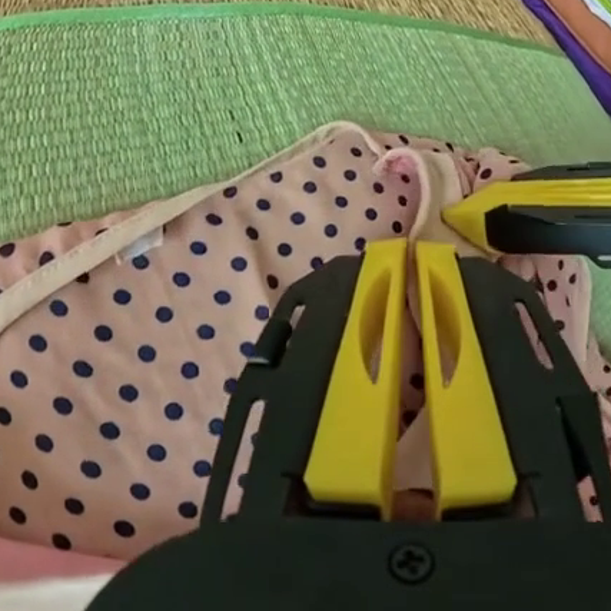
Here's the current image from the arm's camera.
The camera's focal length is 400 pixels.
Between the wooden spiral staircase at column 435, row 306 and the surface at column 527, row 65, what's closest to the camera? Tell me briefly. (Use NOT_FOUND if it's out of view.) NOT_FOUND
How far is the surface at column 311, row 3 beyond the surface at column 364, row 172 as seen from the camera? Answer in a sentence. Subtracting the depth of the surface at column 364, row 172 from that of the surface at column 311, row 3 gives 4.7 cm.
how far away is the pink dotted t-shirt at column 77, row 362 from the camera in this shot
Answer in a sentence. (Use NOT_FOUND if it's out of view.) The z-distance from the camera to the pink dotted t-shirt at column 77, row 362 is 16.5 cm.
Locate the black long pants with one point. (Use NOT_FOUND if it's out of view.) NOT_FOUND
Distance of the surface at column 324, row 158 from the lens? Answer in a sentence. The camera depth at the surface at column 324, row 158 is 23.2 cm.
